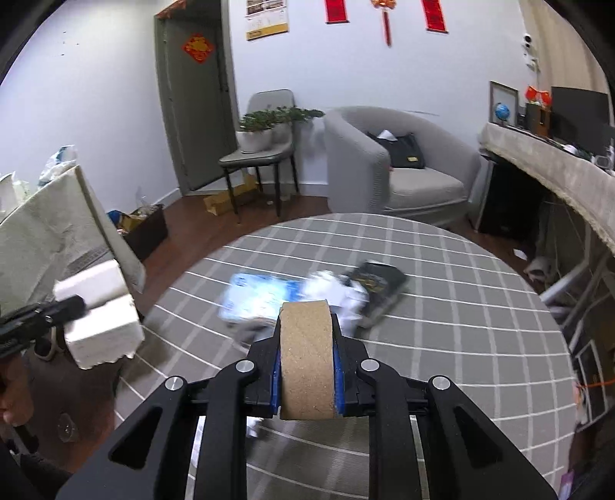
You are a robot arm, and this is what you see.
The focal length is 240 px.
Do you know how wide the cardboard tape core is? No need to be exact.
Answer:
The real-world width of the cardboard tape core is close to 0.02 m.
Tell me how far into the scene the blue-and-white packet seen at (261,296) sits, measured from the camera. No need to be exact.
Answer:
The z-distance from the camera to the blue-and-white packet seen at (261,296) is 0.22 m.
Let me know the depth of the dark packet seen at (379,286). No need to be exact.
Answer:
The dark packet seen at (379,286) is at a depth of 0.21 m.
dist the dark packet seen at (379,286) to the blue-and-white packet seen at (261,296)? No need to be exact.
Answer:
The direct distance between the dark packet seen at (379,286) and the blue-and-white packet seen at (261,296) works out to 0.11 m.
